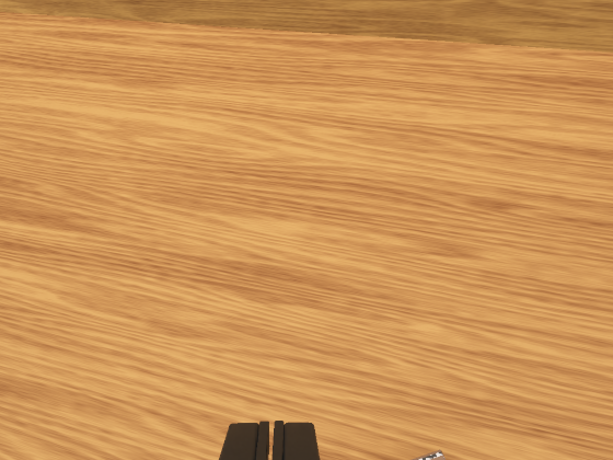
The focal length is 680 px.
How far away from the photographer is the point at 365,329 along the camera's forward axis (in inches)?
15.21

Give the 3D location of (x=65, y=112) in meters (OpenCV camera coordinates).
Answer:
(-0.189, -0.092, 0.530)

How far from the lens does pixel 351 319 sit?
0.391 m

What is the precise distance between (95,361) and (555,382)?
26.0 centimetres

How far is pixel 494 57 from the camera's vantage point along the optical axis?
18.65 inches

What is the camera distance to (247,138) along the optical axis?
1.571 ft

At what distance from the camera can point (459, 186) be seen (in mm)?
424

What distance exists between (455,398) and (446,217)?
0.365ft

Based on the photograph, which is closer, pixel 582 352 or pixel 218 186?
pixel 582 352

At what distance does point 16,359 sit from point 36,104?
0.220 meters

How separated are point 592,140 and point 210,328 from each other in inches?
10.22

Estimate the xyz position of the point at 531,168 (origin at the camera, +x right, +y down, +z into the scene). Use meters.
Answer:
(0.138, -0.038, 0.421)

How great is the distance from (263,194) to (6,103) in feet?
0.820

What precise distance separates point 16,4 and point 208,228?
68.2cm

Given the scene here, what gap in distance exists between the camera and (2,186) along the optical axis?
50.1cm

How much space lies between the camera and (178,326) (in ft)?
1.346

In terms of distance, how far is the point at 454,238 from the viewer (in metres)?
0.406

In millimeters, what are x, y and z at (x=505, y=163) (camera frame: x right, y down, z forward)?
(124, -41, 426)

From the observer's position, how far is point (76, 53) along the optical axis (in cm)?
56.6

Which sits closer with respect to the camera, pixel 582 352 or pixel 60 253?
pixel 582 352
